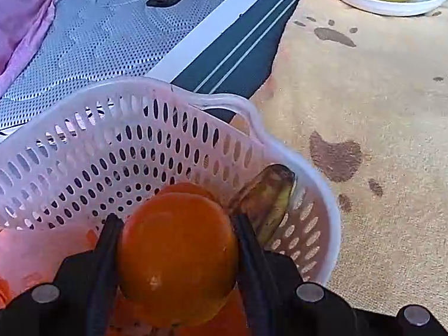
> Depth to the orange @ (178, 254), please. I need it in centimetres. Tell me briefly.
Roughly 9.6 centimetres.
> Depth to the white basket @ (126, 138), please. I need it in centimetres. Tell me briefly.
Roughly 22.7 centimetres.
> What would you say the width of the orange @ (178, 254) is? I need it in centimetres. Tell me briefly.
3.5 centimetres or so.
